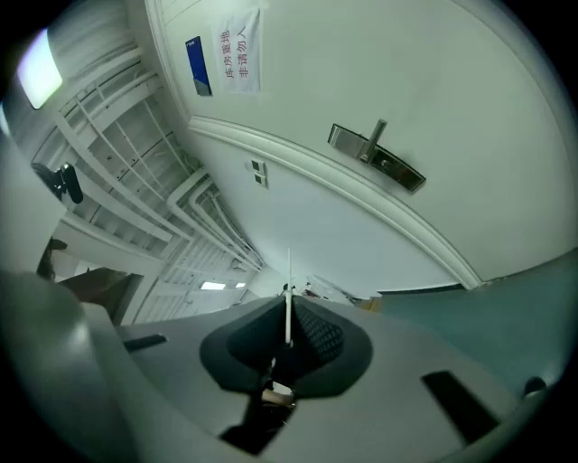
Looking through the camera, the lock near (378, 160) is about 35.4 centimetres away.
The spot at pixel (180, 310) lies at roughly 203.1 centimetres from the camera.
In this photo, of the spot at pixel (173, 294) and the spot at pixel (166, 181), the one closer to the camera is the spot at pixel (166, 181).
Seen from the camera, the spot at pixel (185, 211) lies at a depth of 123.6 centimetres.
